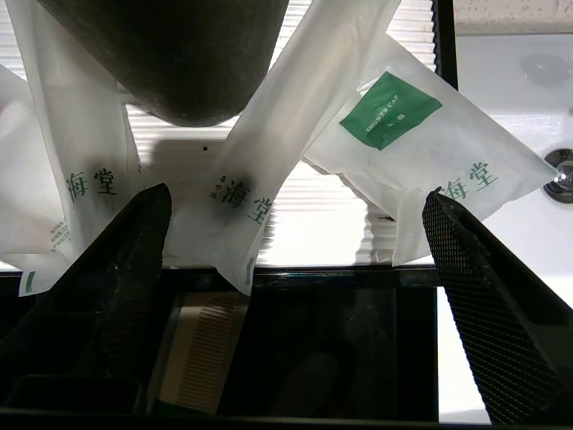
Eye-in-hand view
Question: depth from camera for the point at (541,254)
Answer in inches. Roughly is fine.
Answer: About 16 in.

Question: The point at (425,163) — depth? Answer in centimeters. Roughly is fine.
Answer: About 15 cm.

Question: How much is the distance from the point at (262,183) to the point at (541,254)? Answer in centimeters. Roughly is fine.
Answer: About 37 cm.

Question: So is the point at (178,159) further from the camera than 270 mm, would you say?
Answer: No.

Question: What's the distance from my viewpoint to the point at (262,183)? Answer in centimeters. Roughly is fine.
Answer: About 15 cm.

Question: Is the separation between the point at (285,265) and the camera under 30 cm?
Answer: Yes.

